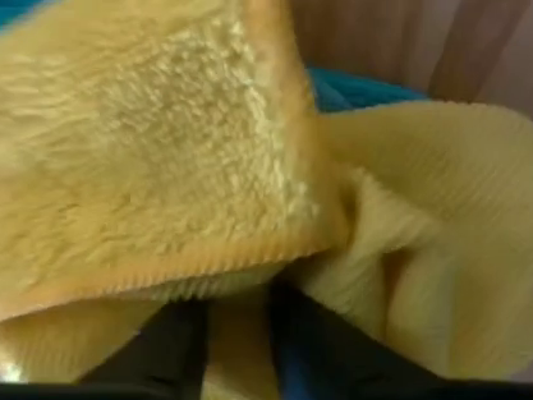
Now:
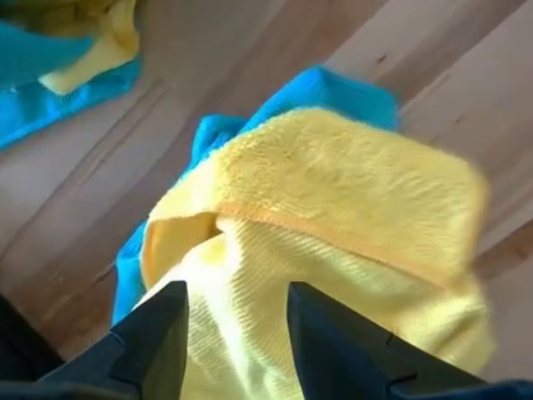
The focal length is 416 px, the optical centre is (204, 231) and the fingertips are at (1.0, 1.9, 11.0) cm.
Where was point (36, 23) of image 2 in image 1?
out of view
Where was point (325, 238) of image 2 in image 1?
[80, 295]
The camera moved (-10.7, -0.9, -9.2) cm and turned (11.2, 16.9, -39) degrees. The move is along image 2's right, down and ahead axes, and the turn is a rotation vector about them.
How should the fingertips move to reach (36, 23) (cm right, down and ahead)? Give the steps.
Match in image 1: out of view, so can't triangulate
Depth by eye ≈ 18.7 cm
Right of the camera ≈ -7.7 cm
Down from the camera ≈ -9.5 cm
Offset = (right, down, depth) − fingertips = (-7.7, -9.5, 18.7) − (1.0, 1.9, 11.0) = (-8.7, -11.4, 7.7) cm
Between the fingers? no
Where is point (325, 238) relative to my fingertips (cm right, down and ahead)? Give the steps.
Match in image 1: (80, 295)
Lens distortion: small
Corrected for the turn = (80, 295) rotated by (-11.2, -16.9, 39) degrees = (-114, 234)
Disparity in x = -114 − 325 = -439 px
Pixels from centre = -114 − 204 = -318 px
Depth = (focal length × move right − pixels from centre × move ahead) ÷ disparity = (416 × (-10.7) − (-318) × (-9.2)) ÷ (-439) = (-4451.2 − 2925.6) ÷ (-439) = -7376.8 ÷ (-439) = 16.8 cm
Right of the camera = (x − centre x) × depth ÷ focal length = (325 − 204) × 16.8 ÷ 416 = 4.9 cm
Down from the camera = (y − centre y) × depth ÷ focal length = (238 − 231) × 16.8 ÷ 416 = 0.3 cm
Offset = (right, down, depth) − fingertips = (4.9, 0.3, 16.8) − (1.0, 1.9, 11.0) = (3.9, -1.6, 5.8) cm
Between the fingers? no
